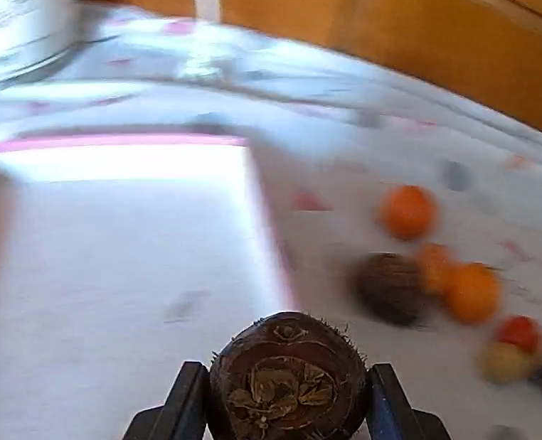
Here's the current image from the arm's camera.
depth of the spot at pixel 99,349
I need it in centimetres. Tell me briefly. About 18.9 centimeters from the camera.
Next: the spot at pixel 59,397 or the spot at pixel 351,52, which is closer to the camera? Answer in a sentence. The spot at pixel 59,397 is nearer the lens.
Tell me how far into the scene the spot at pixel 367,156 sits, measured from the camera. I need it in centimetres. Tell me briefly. Maybe 35.8 centimeters.
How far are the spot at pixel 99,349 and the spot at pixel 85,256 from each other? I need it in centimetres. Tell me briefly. Close to 5.9 centimeters.
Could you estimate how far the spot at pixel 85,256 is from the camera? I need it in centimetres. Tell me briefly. Roughly 22.6 centimeters.
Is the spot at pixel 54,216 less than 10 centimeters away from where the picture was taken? No
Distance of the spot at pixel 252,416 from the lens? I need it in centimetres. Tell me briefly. Approximately 9.7 centimeters.
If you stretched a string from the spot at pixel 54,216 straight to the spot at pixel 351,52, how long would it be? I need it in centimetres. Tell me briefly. Close to 36.5 centimeters.
